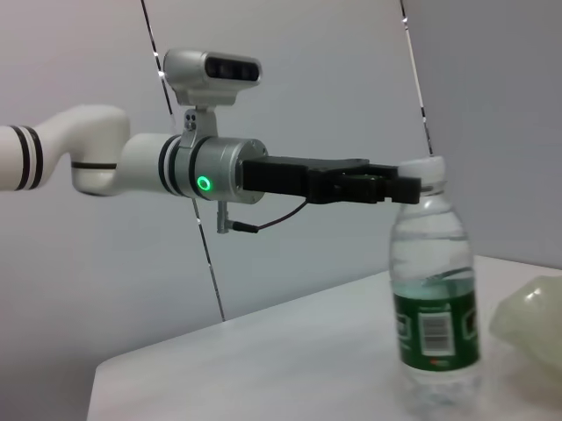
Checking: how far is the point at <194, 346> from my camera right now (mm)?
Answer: 730 millimeters
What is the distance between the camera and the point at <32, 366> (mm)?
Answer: 769 millimeters
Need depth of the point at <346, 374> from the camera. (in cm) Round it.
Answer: 53 centimeters
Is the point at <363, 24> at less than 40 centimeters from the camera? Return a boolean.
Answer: false
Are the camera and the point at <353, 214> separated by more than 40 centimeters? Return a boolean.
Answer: true
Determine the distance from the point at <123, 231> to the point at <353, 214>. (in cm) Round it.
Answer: 37 centimeters
